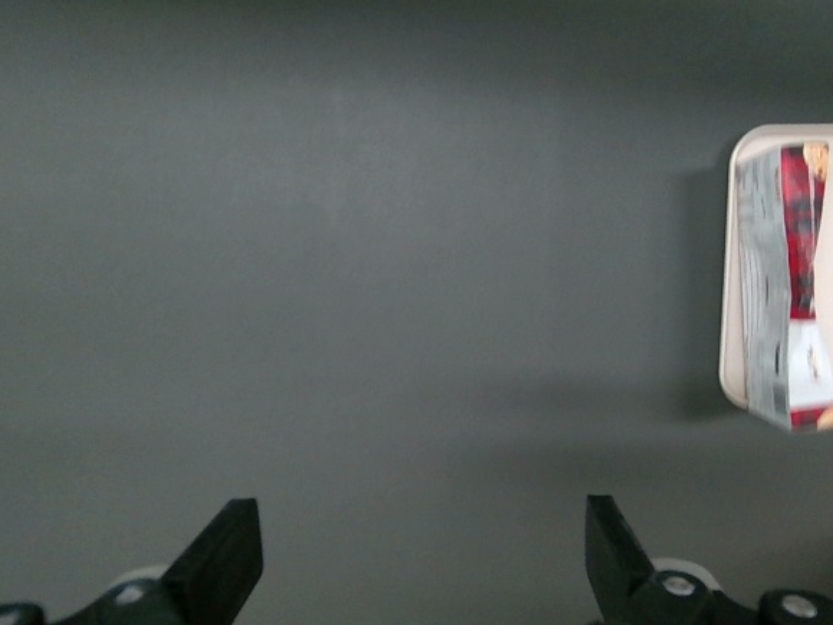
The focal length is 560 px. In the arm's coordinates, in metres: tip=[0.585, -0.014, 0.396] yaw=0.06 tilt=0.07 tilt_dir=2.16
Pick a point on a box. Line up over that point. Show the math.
Box: at (793, 286)
Spot straight below the gripper: (459, 331)
Gap right in the picture ~ 0.284 m
Gap up in the picture ~ 0.047 m
Picture right, in the arm's axes = (cos(yaw), sin(yaw)) = (cos(0.06), sin(0.06)) = (0.998, 0.060)
Picture up, in the arm's axes = (-sin(yaw), cos(yaw)) = (-0.060, 0.998)
Move = gap right * picture right + gap up * picture up = 0.284 * (0.998, 0.060) + 0.047 * (-0.060, 0.998) = (0.281, 0.064) m
Target = tip + move = (0.585, -0.014) + (0.281, 0.064) = (0.866, 0.050) m
Length of the move = sqrt(0.281**2 + 0.064**2) = 0.288 m
Lined up before moving (within 0.02 m)? 0.288 >= 0.02, so no
